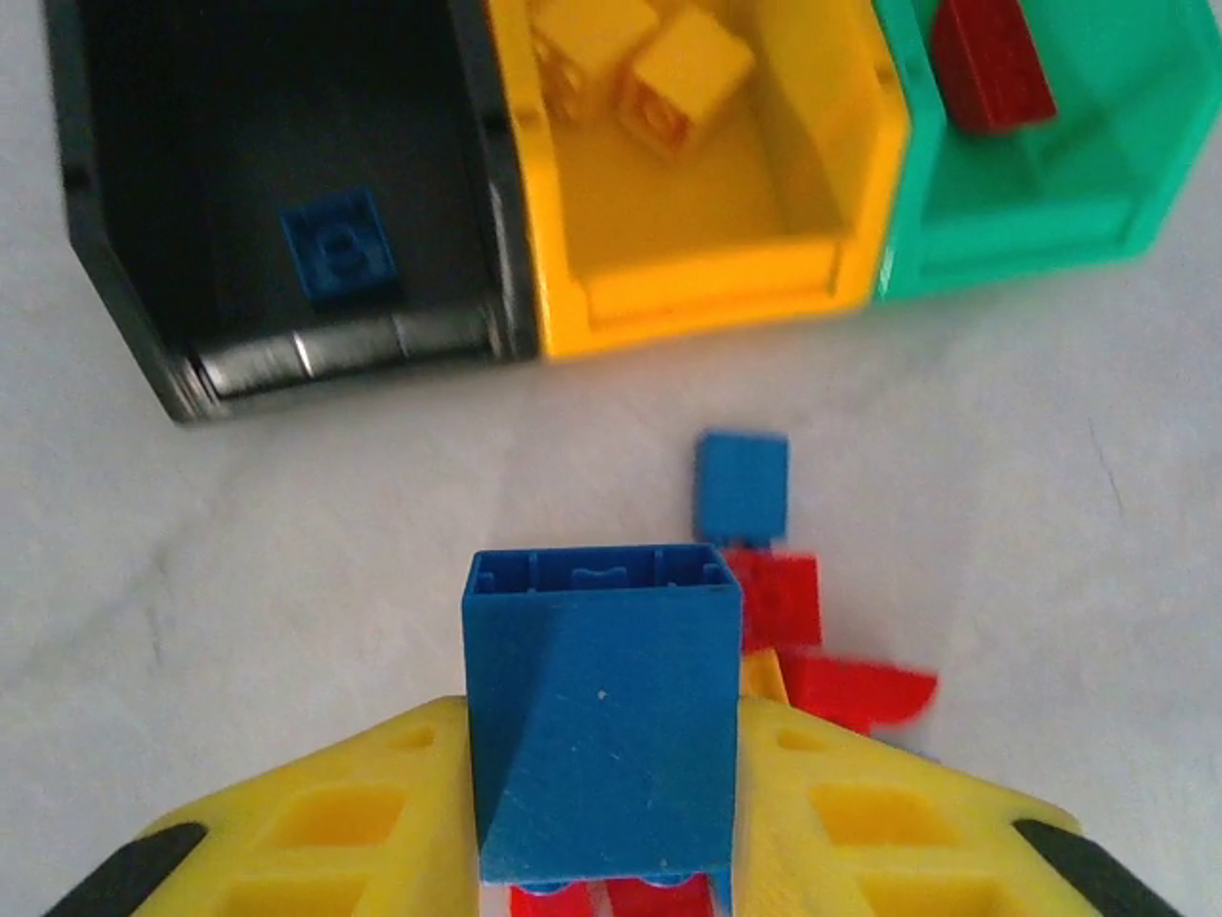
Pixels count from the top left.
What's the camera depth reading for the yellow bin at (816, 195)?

Maybe 27.6 cm.

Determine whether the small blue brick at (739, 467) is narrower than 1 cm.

no

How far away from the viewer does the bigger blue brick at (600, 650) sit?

Roughly 8.2 cm from the viewpoint.

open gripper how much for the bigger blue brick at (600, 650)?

2.9 cm wide.

